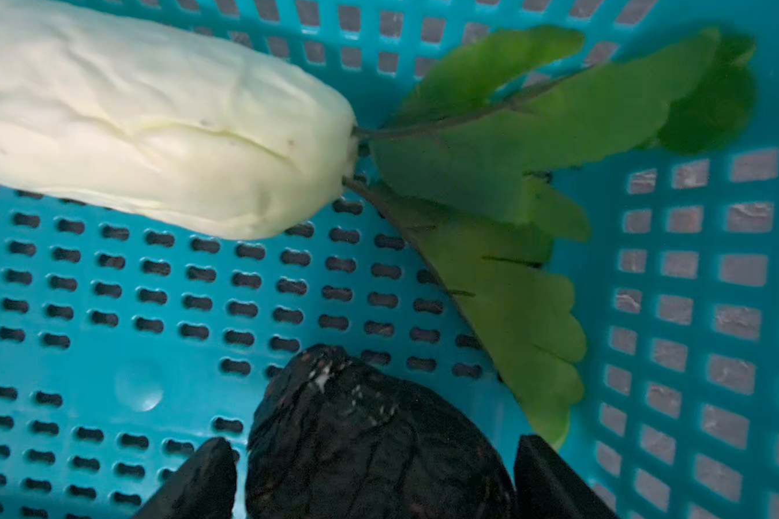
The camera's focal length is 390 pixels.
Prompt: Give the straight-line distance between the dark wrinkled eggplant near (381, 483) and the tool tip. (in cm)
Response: The gap from the gripper tips to the dark wrinkled eggplant near (381, 483) is around 2.1 cm.

